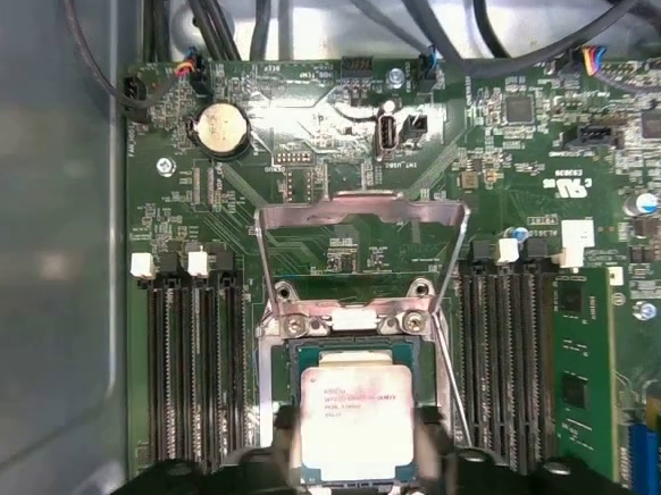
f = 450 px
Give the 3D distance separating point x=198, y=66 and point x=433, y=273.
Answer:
0.121 m
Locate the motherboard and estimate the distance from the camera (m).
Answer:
x=519, y=176, 0.186 m
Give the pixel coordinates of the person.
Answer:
I can't see the person here.
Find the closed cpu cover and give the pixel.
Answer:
The camera can't see the closed cpu cover from here.
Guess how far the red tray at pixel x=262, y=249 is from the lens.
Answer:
I don't see a red tray.
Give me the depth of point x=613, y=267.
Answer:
0.184 m
